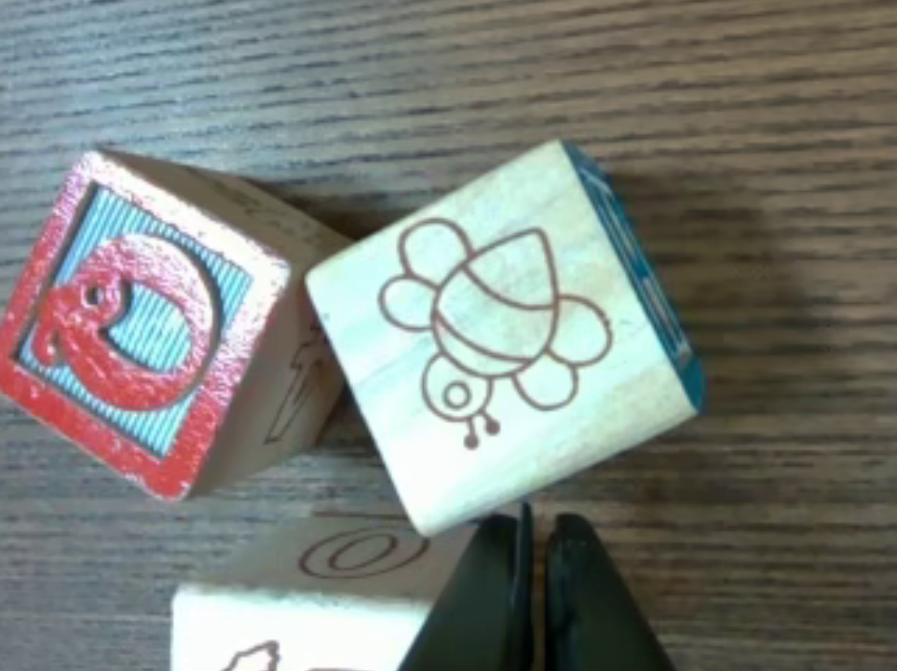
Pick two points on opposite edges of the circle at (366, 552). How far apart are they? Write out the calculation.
Actual size ~ 1.4 cm
Edge pixels: (305, 552), (423, 552)
Apparent size = 423 - 305 = 118 px
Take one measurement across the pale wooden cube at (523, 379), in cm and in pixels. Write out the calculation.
Actual size ~ 2.9 cm
Edge pixels: (437, 204), (571, 474)
Apparent size = sqrt((571 - 437)**2 + (474 - 204)**2) = 301 px
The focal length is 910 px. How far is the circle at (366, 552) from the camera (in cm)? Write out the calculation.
Depth = focal length * actual size / apparent size = 910 * 1.4 / 118 = 10.8 cm
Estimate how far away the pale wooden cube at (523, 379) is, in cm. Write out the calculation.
Depth = focal length * actual size / apparent size = 910 * 2.9 / 301 = 8.8 cm
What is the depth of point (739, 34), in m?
0.11
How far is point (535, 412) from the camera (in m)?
0.09
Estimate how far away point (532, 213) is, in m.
0.09
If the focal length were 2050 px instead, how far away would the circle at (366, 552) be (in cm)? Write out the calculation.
Depth = focal length * actual size / apparent size = 2050 * 1.4 / 118 = 24.3 cm
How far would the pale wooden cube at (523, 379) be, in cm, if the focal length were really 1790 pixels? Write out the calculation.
Depth = focal length * actual size / apparent size = 1790 * 2.9 / 301 = 17.2 cm
